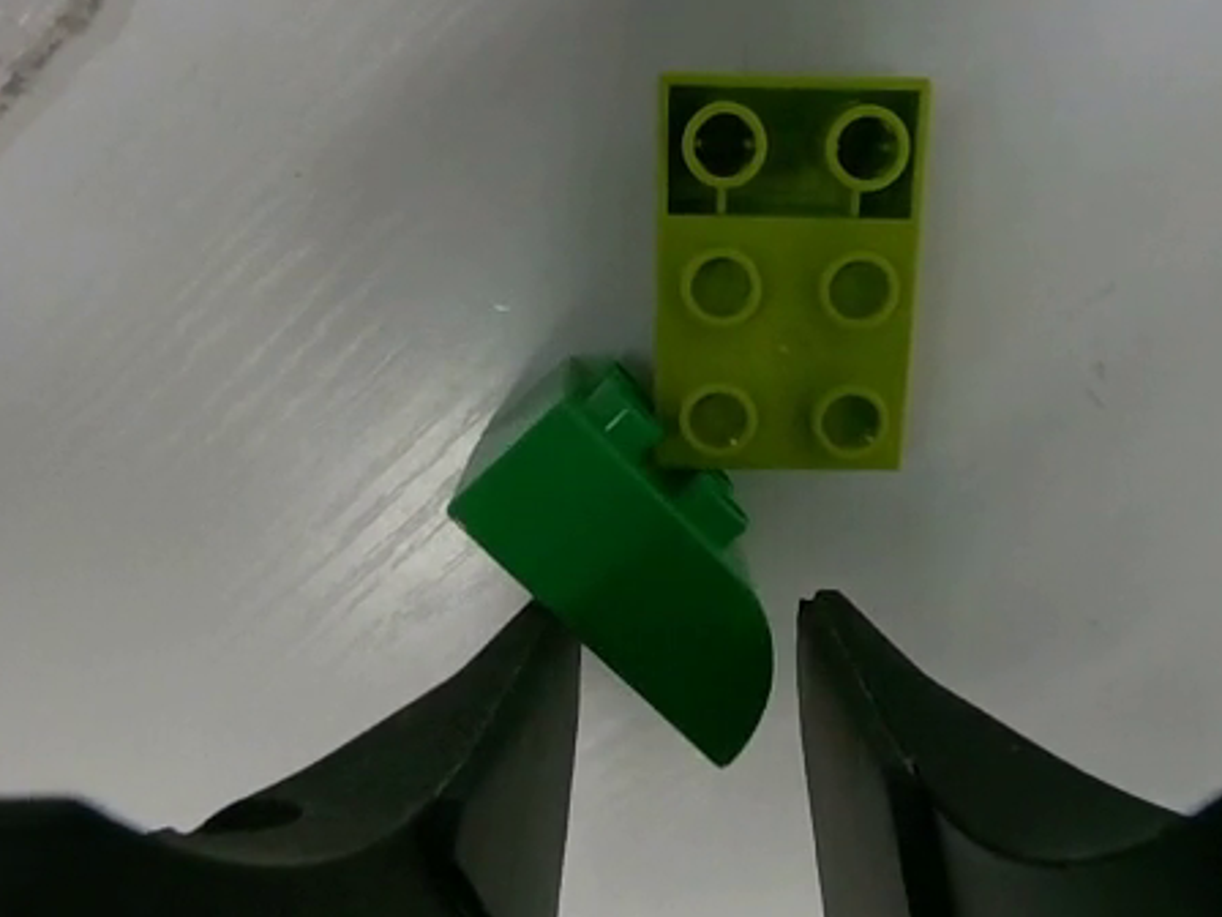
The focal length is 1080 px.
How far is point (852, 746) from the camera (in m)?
0.099
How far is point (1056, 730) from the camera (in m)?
0.165
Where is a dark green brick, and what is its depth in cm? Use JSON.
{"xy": [628, 547], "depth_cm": 12.5}
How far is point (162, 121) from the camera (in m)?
0.135
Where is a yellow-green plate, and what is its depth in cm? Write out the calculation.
Position in the image: (786, 271)
Opposite edges: (777, 468), (798, 78)
Size in the image = √((798 − 777)² + (468 − 78)²) = 391 px
True size ≈ 4.5 cm
Distance from the camera = focal length × true size / size in the image = 1080 × 4.5 / 391 = 12.4 cm
